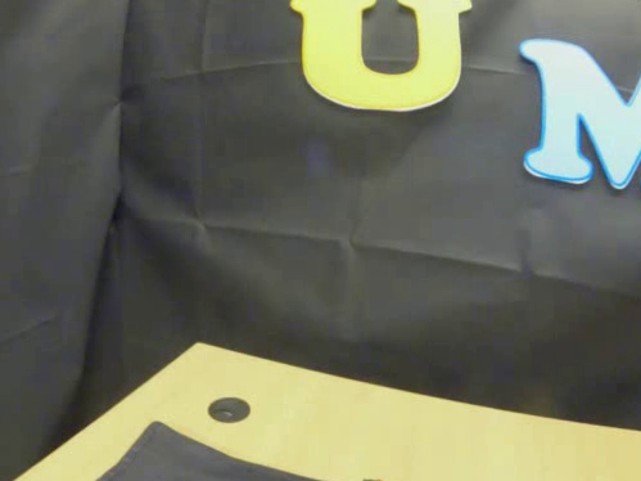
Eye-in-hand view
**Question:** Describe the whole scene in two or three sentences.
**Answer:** A light wooden table with a round dark hole near one corner stands in front of a creased dark cloth backdrop. A yellow letter U and a blue letter M, both partly cut off by the edges of the photo, are on the backdrop. A piece of dark material lies on the table at the bottom of the view.

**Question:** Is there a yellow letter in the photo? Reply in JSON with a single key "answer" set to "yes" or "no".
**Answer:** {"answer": "yes"}

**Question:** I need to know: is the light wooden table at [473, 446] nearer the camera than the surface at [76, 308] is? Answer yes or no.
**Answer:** Yes.

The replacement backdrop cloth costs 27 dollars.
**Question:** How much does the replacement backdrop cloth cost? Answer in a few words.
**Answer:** 27 dollars

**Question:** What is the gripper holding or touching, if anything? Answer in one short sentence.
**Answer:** No gripper is visible in the photo, and nothing is seen being held.

